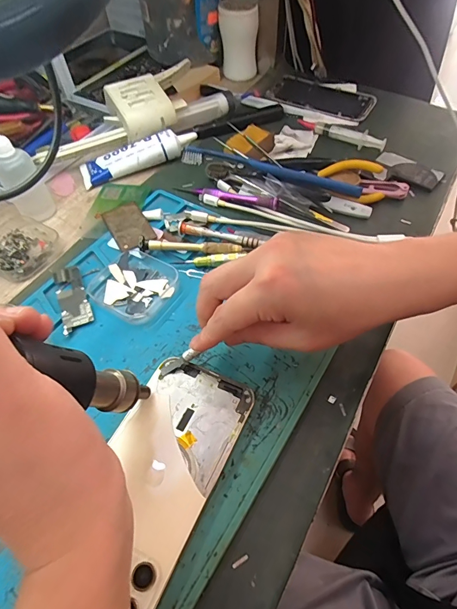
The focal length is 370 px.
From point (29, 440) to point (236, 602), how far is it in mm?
155

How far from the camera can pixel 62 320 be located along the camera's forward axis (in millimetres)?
318

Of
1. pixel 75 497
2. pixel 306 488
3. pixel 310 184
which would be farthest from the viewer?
pixel 310 184

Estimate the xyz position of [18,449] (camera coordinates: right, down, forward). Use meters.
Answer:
(-0.074, 0.052, 0.134)

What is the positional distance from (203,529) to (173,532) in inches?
0.72

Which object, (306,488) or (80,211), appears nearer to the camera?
(306,488)

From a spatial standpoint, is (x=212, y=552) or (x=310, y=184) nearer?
(x=212, y=552)

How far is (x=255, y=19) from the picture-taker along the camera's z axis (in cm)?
53.0

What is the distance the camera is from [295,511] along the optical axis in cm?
22.4

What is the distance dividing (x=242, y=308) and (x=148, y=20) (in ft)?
1.660

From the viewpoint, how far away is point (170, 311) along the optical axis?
324 millimetres

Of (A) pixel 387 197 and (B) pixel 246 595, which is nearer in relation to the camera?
(B) pixel 246 595

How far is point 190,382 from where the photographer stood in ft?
0.900

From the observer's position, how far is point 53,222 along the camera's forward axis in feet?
1.331

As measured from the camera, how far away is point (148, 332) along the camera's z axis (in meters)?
0.312

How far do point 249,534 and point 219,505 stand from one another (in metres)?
0.025

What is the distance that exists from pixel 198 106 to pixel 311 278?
1.150 ft

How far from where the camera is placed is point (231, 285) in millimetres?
240

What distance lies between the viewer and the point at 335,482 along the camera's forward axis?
880 millimetres

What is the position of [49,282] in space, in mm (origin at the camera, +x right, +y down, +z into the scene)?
(-157, -18, 343)

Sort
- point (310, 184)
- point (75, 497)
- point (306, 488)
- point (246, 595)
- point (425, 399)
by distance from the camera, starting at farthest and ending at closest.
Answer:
point (425, 399) → point (310, 184) → point (306, 488) → point (246, 595) → point (75, 497)

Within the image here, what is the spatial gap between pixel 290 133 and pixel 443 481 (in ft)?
1.595

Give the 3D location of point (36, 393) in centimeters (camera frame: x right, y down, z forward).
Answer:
(-7.1, 3.4, 14.3)
